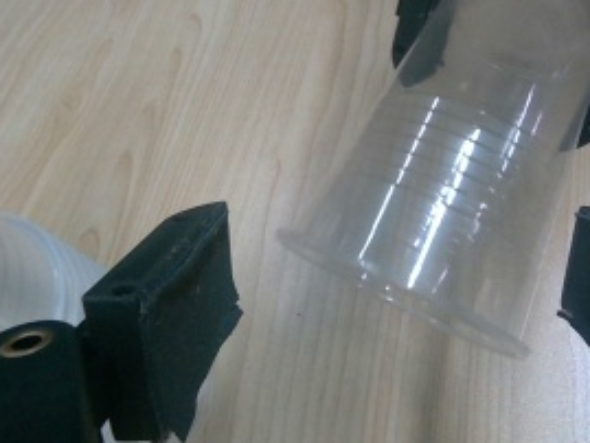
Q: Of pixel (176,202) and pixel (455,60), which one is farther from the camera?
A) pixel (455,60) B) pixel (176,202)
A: B)
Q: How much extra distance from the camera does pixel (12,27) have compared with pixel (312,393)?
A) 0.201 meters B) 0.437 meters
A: A)
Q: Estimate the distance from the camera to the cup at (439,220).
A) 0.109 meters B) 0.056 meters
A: A)
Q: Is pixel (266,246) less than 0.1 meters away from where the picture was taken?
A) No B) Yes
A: A)
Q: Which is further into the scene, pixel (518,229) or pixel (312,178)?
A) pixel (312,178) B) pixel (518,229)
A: A)
